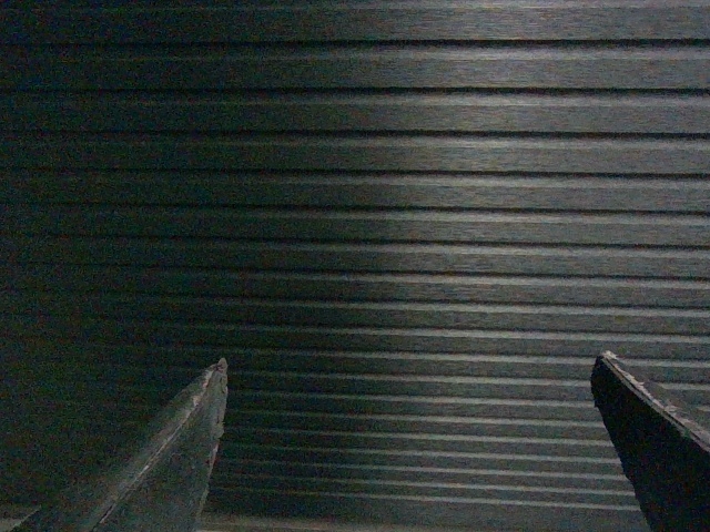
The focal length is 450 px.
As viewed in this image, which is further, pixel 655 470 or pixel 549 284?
pixel 549 284

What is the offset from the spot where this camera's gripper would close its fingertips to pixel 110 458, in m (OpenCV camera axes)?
(-0.049, 0.007, -0.031)

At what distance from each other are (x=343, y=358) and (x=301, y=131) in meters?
0.17

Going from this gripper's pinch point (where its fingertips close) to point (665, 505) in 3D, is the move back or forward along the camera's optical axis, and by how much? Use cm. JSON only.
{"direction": "back", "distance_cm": 2.6}

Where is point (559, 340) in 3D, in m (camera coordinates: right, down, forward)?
(0.142, 0.048, 0.321)

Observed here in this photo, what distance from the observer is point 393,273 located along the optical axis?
302 mm

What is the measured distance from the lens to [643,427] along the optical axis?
79 millimetres

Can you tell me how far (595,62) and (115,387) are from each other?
1.315 feet

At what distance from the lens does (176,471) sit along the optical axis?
0.08 meters

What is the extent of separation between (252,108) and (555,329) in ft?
0.82

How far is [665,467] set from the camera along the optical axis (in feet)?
0.24

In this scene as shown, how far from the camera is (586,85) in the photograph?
0.785 feet

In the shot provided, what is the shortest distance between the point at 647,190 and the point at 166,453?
28.7 cm

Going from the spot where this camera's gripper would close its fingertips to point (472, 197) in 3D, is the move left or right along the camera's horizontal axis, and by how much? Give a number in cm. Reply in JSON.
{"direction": "right", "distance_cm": 5.7}

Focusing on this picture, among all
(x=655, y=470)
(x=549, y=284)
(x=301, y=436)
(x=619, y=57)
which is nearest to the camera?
(x=655, y=470)

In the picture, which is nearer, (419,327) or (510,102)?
(510,102)

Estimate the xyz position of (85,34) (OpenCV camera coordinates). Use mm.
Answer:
(-150, -131, 240)

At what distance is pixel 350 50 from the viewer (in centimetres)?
23.5

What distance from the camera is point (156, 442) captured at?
75 mm

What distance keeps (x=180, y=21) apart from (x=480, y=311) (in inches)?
9.98

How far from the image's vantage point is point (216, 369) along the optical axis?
0.313 feet

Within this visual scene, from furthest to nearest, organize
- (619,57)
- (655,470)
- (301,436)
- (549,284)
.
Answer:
(301,436), (549,284), (619,57), (655,470)

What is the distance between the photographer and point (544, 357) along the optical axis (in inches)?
12.95

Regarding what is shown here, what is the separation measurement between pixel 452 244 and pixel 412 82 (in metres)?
0.10

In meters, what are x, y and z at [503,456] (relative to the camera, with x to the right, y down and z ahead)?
(0.123, 0.160, 0.390)

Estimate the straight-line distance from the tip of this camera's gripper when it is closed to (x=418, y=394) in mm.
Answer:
267
